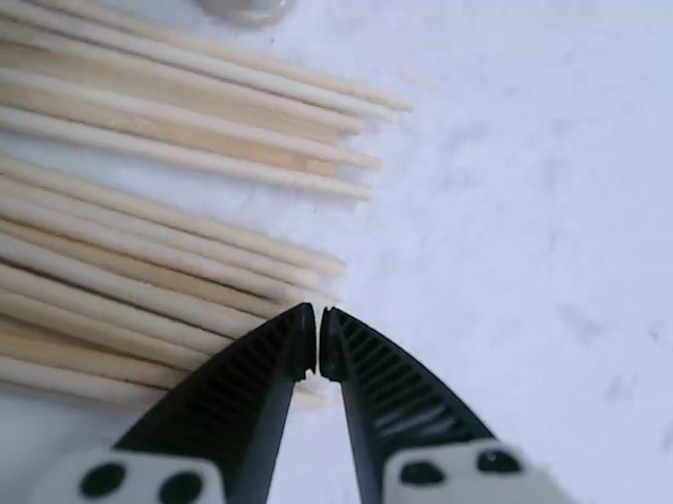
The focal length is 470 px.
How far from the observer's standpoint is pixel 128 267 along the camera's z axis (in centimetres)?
14.3

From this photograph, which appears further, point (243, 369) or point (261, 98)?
point (261, 98)

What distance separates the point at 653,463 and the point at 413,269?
0.138m

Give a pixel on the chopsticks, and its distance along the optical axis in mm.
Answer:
[159, 210], 148 mm

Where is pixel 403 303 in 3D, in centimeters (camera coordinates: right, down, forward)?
(2.1, 1.9, 17.8)

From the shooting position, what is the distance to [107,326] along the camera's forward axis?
0.138 metres

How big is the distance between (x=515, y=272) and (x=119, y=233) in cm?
14.6

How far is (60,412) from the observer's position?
14.0cm

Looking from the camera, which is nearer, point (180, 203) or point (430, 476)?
point (430, 476)

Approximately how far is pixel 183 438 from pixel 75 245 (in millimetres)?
82

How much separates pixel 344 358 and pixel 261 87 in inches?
3.97

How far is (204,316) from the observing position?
0.478ft

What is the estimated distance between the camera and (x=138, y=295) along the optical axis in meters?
0.142

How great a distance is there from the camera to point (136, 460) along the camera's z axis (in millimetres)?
78

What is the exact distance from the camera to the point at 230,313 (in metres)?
0.148

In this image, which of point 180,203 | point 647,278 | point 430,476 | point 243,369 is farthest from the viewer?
point 647,278

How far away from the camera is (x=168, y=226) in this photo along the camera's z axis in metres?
0.149

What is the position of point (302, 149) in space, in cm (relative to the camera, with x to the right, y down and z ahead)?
(-1.5, -3.6, 16.5)
